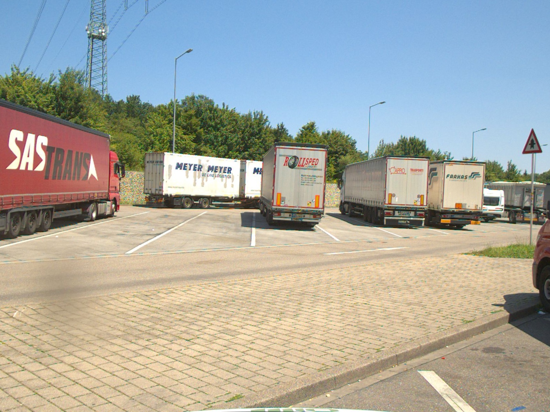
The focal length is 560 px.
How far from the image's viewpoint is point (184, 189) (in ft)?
141

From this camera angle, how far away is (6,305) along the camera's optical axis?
7.47 m

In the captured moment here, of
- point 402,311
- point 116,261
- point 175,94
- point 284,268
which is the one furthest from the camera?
point 175,94

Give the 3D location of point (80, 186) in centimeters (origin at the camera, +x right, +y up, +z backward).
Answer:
(-828, 78, -2348)

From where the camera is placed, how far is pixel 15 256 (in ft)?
45.5

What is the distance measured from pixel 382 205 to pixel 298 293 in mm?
25036

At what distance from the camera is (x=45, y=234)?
19322 mm

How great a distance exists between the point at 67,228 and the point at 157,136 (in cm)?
3053

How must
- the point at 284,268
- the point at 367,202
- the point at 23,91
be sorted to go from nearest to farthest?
the point at 284,268
the point at 367,202
the point at 23,91

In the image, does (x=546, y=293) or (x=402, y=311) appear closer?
(x=402, y=311)

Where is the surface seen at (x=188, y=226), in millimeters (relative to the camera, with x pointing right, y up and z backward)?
(-4026, -907, -25659)

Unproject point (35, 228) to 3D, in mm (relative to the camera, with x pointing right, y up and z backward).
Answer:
(-8250, -749, -18969)

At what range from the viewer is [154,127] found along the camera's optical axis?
52.0m

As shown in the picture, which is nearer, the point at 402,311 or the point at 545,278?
the point at 402,311

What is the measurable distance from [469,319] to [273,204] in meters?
19.8

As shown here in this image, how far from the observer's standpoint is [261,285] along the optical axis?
29.5 feet

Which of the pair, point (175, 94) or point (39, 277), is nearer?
point (39, 277)

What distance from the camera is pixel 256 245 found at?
19208 millimetres

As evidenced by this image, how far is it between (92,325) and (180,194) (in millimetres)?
37190

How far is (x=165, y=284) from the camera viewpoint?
964 cm

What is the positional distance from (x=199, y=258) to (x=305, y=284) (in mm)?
5783

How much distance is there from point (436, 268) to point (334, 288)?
3974 mm

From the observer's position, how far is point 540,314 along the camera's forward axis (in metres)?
8.06
